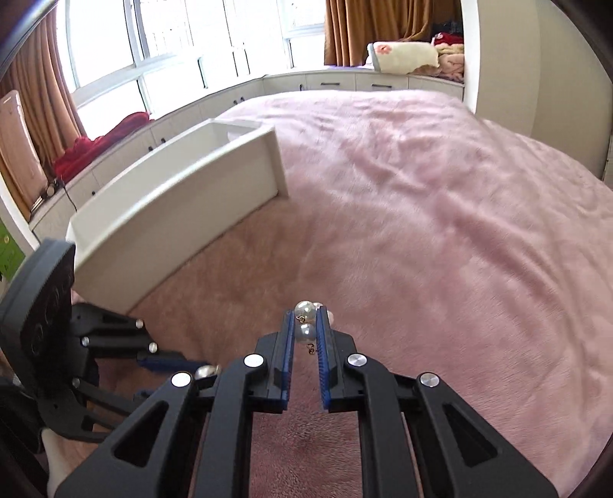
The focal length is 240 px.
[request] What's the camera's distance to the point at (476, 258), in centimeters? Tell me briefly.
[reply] The depth of the point at (476, 258) is 16.5 cm.
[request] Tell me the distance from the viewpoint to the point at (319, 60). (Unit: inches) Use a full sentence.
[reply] The camera sees the point at (319, 60) at a depth of 64.9 in.
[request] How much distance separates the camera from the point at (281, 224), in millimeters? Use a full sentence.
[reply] The point at (281, 224) has a depth from the camera of 271 mm.
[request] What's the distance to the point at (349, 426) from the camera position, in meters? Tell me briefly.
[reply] The point at (349, 426) is at a depth of 0.121 m.
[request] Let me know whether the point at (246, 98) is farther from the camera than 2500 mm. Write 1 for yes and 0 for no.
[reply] 0
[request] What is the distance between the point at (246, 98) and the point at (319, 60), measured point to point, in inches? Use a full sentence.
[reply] The point at (246, 98) and the point at (319, 60) are 37.9 in apart.
